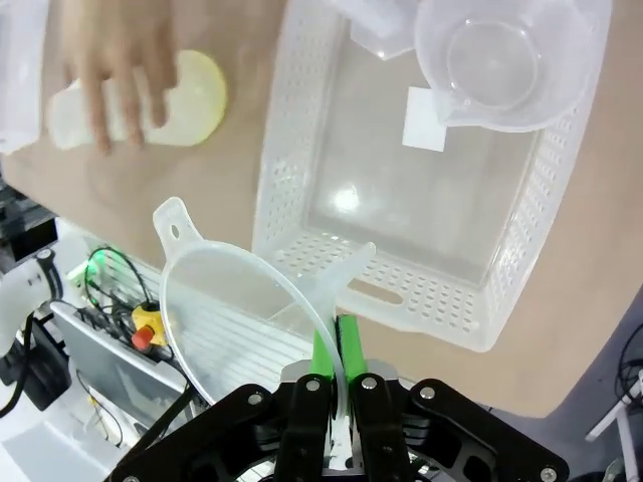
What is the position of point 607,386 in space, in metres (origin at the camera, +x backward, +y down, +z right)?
(-1.192, 0.626, 1.276)

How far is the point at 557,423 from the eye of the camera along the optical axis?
53.78 inches

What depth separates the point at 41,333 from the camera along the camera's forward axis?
73.66 inches

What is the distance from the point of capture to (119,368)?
870 mm

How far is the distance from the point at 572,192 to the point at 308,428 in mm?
293

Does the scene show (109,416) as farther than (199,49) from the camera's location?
Yes

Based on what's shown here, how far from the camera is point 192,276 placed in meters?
0.15

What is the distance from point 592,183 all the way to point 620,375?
1.50 m

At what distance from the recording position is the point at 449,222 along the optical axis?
0.32m

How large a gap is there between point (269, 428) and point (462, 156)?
26.8cm

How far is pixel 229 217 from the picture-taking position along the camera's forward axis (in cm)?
40.6

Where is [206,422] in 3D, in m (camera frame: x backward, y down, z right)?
(-0.088, 0.048, -0.032)

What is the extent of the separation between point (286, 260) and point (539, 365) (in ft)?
0.94

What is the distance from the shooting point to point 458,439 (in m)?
0.09

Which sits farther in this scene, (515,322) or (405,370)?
(405,370)

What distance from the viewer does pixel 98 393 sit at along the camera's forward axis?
1053mm

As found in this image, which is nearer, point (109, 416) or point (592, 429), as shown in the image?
point (109, 416)

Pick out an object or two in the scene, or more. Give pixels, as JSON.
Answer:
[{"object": "clear funnel", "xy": [241, 300]}, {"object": "beaker", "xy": [502, 59]}]
